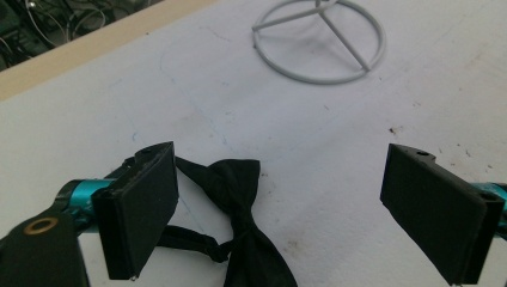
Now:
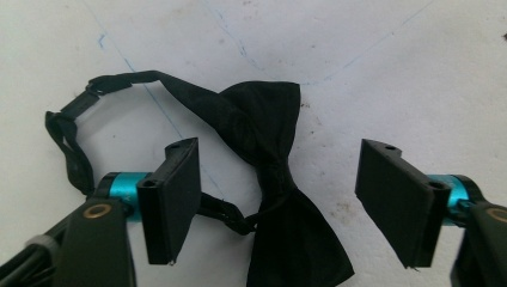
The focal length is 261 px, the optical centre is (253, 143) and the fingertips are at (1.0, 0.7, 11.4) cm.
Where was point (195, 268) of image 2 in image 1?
out of view
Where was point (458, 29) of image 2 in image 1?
[361, 126]
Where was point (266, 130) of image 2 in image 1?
[236, 189]
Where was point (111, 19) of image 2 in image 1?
[142, 124]
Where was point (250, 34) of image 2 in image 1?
[229, 131]
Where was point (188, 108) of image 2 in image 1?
[186, 175]
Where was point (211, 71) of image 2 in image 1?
[203, 154]
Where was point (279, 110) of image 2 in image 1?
[245, 177]
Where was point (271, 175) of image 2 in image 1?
[238, 216]
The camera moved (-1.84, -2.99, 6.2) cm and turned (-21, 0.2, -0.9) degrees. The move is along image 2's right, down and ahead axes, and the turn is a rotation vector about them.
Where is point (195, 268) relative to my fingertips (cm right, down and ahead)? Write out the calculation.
Match in image 1: out of view, so can't triangulate
Depth by eye ≈ 12.4 cm
Right of the camera = (x - centre x) × depth / focal length = (195 - 253) × 12.4 / 261 = -2.8 cm
Down from the camera = (y - centre y) × depth / focal length = (268 - 143) × 12.4 / 261 = 5.9 cm
From the fingertips = (right, down, depth) - fingertips = (-2.8, 5.9, 12.4) - (1.0, 0.7, 11.4) = (-3.8, 5.2, 1.0) cm
Between the fingers? no
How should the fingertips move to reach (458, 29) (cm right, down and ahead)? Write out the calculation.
Match in image 1: (361, 126)
Lens distortion: small
Without the rotation = (361, 126) rotated by (21, -0.2, 0.9) degrees = (371, 25)
Parallax in x = 371 - 458 = -87 px
Pixels from centre = 371 - 253 = 118 px
Depth = (focal length × move right - pixels from centre × move ahead) / parallax = (261 × (-1.84) - 118 × 6.2) / (-87) = (-480.24 - 731.6) / (-87) = -1211.84 / (-87) = 13.9 cm
Right of the camera ≈ 11.1 cm
Down from the camera ≈ -6.2 cm
From the fingertips = (right, down, depth) - fingertips = (11.1, -6.2, 13.9) - (1.0, 0.7, 11.4) = (10.1, -6.9, 2.5) cm
Between the fingers? no
